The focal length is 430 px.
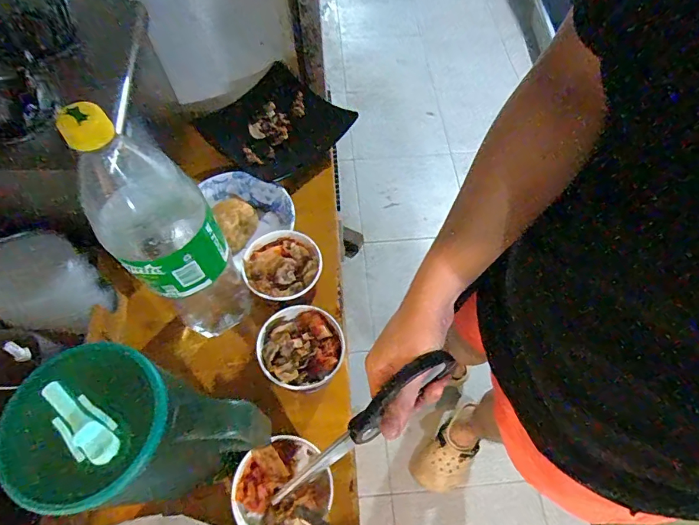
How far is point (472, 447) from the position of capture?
3.726 ft

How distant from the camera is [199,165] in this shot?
0.68 meters

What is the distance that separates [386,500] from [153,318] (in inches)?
34.19

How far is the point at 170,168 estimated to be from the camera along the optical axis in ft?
1.23

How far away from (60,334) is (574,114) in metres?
0.58

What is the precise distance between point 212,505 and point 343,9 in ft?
8.58

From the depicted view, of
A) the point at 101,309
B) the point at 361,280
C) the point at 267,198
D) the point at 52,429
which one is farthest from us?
the point at 361,280

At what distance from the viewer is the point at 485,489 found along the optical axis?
114.9 centimetres

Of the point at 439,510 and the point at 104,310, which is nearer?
the point at 104,310

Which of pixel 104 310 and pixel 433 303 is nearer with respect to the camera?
pixel 433 303

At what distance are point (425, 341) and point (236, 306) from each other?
0.29 meters

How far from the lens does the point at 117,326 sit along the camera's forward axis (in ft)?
1.77

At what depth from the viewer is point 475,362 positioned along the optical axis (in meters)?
0.99

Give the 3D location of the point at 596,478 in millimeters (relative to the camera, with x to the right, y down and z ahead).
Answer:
(265, 231, 452)

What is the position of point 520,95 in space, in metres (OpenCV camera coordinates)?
(0.149, -0.146, 0.370)

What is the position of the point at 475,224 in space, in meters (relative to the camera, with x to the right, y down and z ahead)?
(0.117, -0.035, 0.392)

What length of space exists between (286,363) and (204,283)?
0.13 meters

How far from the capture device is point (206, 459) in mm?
488

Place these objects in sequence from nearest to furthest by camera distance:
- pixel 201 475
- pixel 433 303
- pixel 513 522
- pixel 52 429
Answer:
pixel 52 429
pixel 433 303
pixel 201 475
pixel 513 522

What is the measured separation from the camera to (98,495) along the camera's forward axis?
24.7 cm

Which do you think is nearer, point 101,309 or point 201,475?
point 201,475

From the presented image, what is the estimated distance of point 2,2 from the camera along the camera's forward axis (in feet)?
1.62

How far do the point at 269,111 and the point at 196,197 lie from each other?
38.5cm
